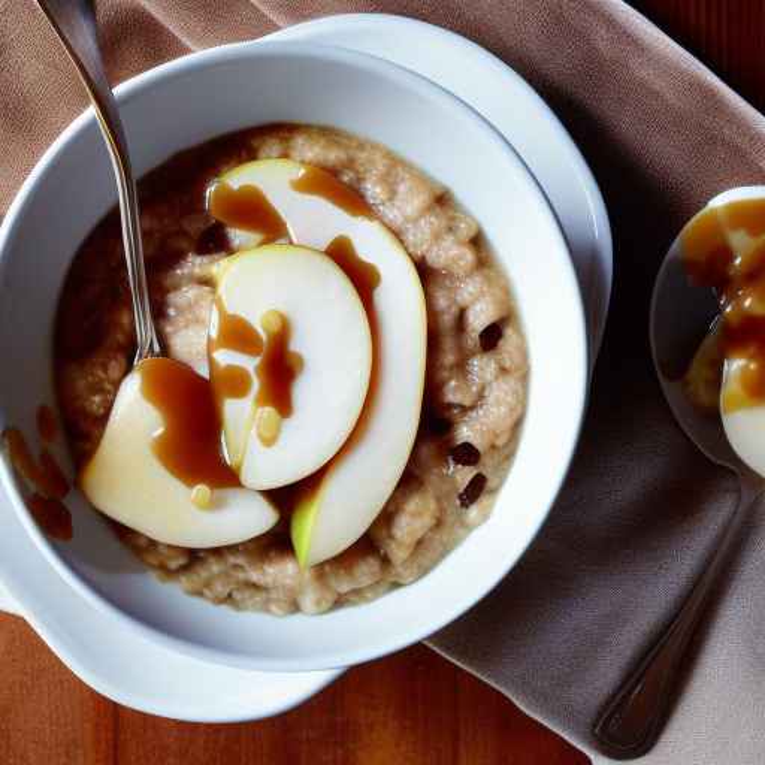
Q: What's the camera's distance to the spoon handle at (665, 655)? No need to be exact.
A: 382 millimeters
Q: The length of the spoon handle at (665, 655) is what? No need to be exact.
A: 79 millimeters
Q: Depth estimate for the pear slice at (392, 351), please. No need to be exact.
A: 333 millimeters
